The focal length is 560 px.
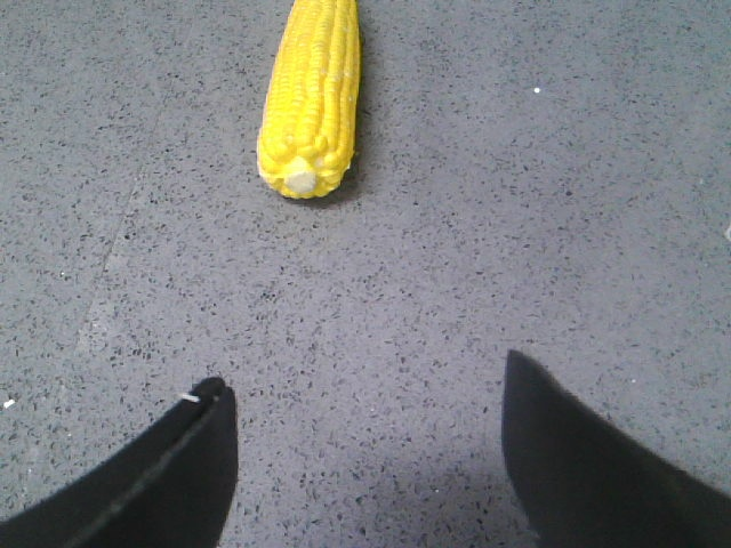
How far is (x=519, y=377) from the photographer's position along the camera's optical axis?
0.357ft

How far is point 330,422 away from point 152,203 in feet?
0.503

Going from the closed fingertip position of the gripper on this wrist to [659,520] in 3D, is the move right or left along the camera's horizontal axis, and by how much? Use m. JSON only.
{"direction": "right", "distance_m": 0.031}

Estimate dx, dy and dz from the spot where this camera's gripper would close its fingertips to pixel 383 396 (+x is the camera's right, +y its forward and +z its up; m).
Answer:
(0.006, 0.128, -0.027)

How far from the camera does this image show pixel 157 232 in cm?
29.2

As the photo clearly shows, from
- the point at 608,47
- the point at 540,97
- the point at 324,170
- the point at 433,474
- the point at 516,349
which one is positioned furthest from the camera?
the point at 608,47

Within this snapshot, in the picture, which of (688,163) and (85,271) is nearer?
(85,271)

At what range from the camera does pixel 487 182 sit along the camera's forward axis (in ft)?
1.012

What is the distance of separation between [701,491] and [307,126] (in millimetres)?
226

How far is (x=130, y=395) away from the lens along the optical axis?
246 millimetres

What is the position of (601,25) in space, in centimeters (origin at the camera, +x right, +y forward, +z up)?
(16.0, 38.0, 15.7)

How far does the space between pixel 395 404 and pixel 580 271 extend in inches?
4.51

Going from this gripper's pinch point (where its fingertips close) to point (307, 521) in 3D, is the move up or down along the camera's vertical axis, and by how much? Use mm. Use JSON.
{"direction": "down", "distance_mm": 69}

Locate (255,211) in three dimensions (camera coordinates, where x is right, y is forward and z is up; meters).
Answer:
(-0.057, 0.299, 0.026)

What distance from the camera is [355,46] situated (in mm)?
322

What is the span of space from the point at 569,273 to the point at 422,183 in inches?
3.55

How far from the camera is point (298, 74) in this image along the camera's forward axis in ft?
0.938

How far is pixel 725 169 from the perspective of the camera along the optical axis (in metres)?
0.312

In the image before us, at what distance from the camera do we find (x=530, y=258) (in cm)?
28.1

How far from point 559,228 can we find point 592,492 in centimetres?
22.9

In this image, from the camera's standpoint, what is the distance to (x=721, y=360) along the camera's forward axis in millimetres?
252

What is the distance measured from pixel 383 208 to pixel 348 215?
1.9 cm

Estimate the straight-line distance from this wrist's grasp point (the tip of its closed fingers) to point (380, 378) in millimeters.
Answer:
134

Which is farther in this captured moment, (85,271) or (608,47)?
(608,47)

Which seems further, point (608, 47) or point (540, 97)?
point (608, 47)

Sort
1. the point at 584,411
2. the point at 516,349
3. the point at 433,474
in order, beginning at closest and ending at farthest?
the point at 584,411
the point at 433,474
the point at 516,349

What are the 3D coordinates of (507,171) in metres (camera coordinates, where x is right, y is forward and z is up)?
(0.081, 0.312, 0.049)
